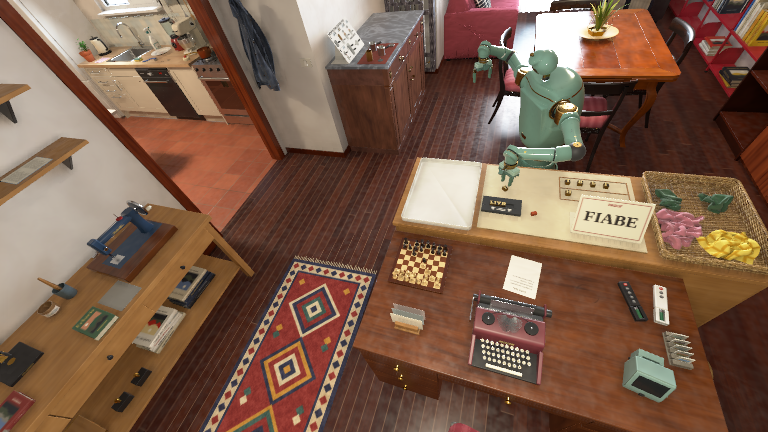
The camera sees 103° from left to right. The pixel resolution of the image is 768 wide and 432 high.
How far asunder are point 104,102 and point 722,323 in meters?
7.71

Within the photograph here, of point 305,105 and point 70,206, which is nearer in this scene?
point 70,206

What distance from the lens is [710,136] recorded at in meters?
2.97

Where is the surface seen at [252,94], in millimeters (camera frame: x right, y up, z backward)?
(-1358, 1255, -3159)

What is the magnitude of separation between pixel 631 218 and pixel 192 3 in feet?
11.34

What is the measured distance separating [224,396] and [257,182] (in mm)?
2214

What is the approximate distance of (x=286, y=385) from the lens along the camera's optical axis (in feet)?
6.82

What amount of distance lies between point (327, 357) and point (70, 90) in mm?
2317

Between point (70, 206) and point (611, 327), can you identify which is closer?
point (611, 327)

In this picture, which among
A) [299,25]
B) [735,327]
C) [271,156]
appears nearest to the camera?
[735,327]

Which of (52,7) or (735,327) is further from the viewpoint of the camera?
(52,7)

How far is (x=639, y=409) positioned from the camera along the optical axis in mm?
1131

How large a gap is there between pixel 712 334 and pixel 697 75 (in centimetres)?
338.7

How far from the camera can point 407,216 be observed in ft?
5.93

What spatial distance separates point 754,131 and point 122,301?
5148 mm

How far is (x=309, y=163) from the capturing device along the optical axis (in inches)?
143.14

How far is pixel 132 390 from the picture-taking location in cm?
203.5

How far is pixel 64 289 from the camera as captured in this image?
1.80 meters

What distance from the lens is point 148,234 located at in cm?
203.3

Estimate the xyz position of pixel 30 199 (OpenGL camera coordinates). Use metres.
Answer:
(-2.014, 0.094, -1.742)

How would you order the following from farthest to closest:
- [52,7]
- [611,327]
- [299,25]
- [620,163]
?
[52,7] > [620,163] > [299,25] > [611,327]

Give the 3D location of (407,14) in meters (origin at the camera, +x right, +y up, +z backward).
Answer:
(0.269, 2.304, -3.498)

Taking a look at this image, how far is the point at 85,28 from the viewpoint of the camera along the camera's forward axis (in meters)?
4.56
